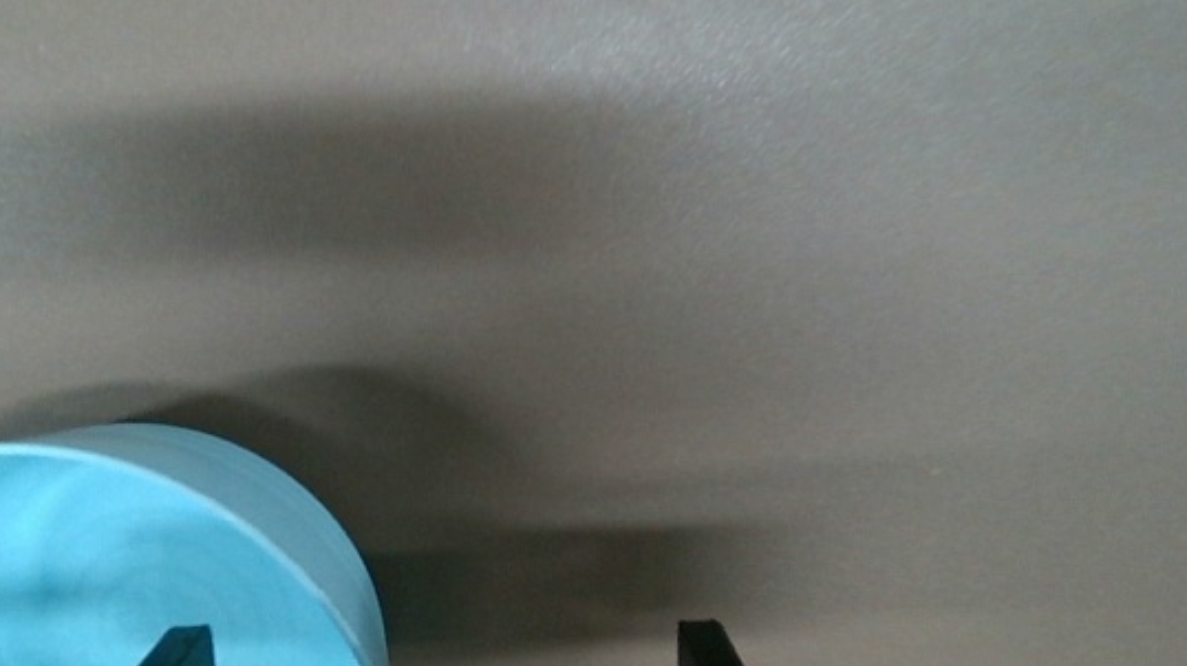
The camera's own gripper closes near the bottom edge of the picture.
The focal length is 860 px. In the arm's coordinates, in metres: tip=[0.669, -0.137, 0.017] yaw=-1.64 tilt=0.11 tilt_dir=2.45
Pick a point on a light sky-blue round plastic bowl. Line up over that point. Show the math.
Light sky-blue round plastic bowl: pixel (38, 614)
Where the gripper would land: (460, 589)
Error right in the image ≈ -0.096 m
Error up in the image ≈ -0.006 m
Image right, in the arm's axes = (cos(yaw), sin(yaw)) = (cos(-1.64), sin(-1.64)) = (-0.069, -0.998)
Image up, in the arm's axes = (-sin(yaw), cos(yaw)) = (0.998, -0.069)
Move = error right × image right + error up × image up = -0.096 × (-0.069, -0.998) + (-0.006) × (0.998, -0.069) = (0.001, 0.096) m
New position = tip + move = (0.669, -0.137) + (0.001, 0.096) = (0.670, -0.041) m
Distance to move = √(0.001² + 0.096²) = 0.096 m
Lined up already (within 0.02 m)? 0.096 ≥ 0.02, so no
